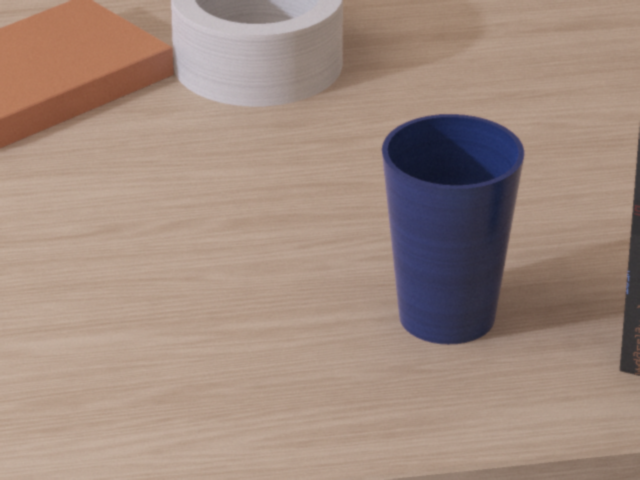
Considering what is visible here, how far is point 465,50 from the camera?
161.2 cm

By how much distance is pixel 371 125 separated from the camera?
5.044ft

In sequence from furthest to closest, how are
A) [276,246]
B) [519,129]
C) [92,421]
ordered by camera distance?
[519,129] > [276,246] > [92,421]

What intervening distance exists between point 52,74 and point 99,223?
13.5 cm

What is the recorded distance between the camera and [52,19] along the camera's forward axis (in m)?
1.60

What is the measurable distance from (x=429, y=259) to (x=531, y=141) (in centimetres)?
22.2

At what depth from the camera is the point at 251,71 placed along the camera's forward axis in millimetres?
1542

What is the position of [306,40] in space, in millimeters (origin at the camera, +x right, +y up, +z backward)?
(-8, 117, -1541)

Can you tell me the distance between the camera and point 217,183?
1484 millimetres

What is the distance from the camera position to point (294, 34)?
5.033 feet

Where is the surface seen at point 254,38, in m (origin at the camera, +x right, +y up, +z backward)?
(-0.038, 0.117, -1.530)

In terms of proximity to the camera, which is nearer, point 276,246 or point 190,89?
point 276,246

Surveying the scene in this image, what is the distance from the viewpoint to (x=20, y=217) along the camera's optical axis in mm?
1454

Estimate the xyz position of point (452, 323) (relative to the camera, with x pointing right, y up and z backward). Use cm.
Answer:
(6.8, -4.3, -134.6)

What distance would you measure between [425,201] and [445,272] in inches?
1.76

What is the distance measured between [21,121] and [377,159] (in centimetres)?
20.6

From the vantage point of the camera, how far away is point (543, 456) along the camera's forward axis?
4.194 feet

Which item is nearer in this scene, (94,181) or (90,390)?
(90,390)

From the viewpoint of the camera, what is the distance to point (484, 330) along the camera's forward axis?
1.36 metres

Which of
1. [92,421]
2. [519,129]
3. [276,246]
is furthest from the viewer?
[519,129]

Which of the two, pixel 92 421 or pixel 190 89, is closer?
pixel 92 421

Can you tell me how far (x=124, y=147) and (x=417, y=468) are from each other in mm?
336

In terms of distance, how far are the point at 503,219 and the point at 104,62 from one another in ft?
1.11
